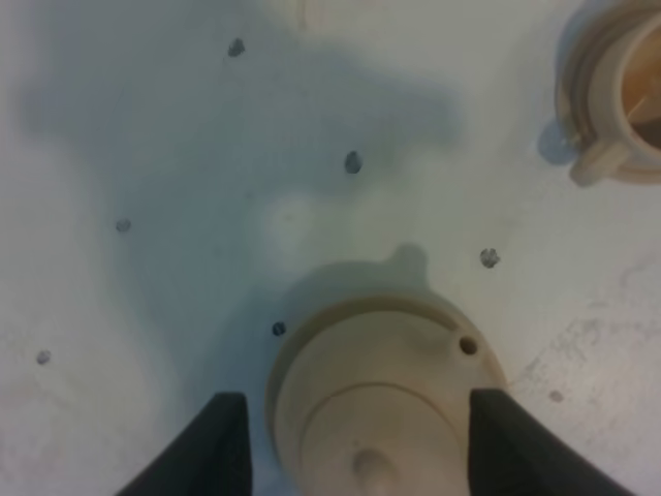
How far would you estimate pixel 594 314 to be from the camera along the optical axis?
0.895ft

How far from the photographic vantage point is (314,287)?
11.34 inches

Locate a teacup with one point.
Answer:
[620, 102]

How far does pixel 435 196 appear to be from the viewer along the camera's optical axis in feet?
0.904

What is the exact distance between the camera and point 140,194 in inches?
11.55

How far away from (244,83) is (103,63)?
64 millimetres

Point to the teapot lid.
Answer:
(382, 413)

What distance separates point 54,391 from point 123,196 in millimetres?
105

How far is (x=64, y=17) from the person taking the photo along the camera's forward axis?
28.1 centimetres

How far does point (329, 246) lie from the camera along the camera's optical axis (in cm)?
28.5

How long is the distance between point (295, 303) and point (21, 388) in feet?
0.483

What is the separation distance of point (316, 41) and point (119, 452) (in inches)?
8.70

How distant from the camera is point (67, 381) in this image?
0.313 meters

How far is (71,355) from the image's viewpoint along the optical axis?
0.310m

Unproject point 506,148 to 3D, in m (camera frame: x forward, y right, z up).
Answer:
(0.269, 0.075, 0.041)

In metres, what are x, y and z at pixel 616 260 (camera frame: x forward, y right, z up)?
(0.269, 0.121, -0.007)
